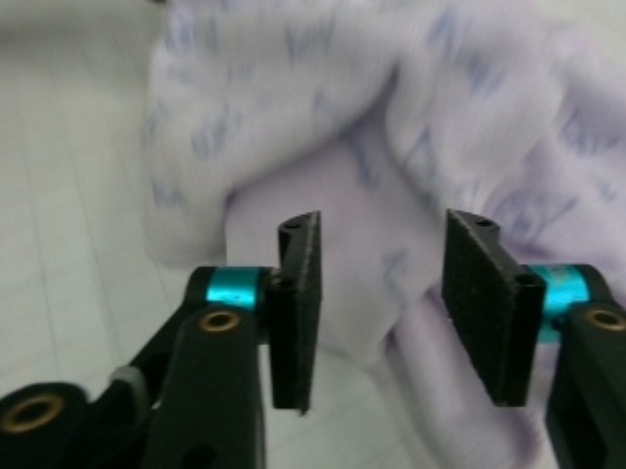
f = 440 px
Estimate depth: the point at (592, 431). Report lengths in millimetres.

It's roughly 61mm from the lens.

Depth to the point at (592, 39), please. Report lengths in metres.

Around 0.286m.

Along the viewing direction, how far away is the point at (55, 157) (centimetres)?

25.6cm from the camera.

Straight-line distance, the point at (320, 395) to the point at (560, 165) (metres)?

It's about 0.159m.

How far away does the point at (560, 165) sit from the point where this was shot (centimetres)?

About 20.8cm from the camera.

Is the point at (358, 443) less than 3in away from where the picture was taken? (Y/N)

N

